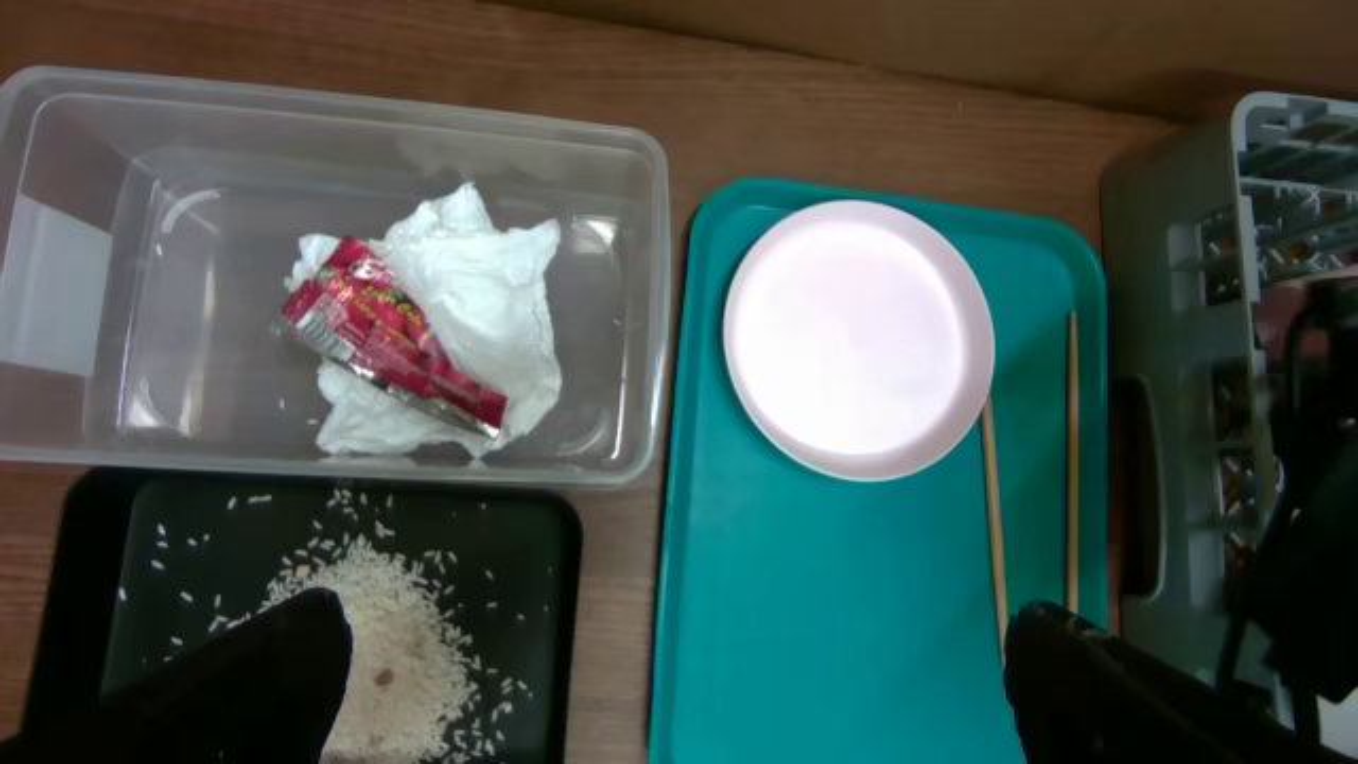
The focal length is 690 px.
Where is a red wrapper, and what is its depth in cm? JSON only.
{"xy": [355, 319], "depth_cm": 37.9}
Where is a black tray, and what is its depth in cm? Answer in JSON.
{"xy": [512, 531], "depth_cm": 42.3}
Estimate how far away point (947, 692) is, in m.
0.451
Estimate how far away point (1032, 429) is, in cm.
48.5
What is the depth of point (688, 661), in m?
0.430
